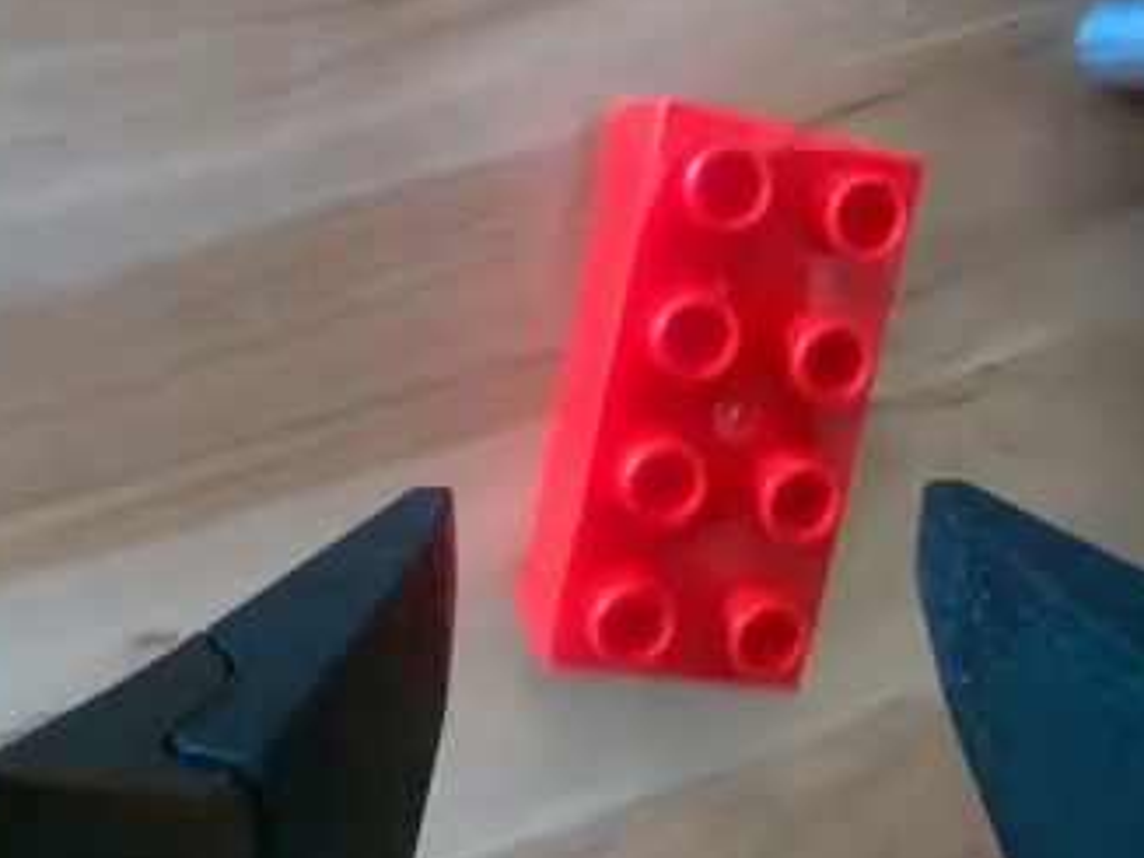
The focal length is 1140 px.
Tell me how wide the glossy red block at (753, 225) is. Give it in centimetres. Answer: 3.5 cm
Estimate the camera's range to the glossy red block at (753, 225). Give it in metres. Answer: The depth is 0.126 m.
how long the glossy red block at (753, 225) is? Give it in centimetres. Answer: Around 6.5 cm long.
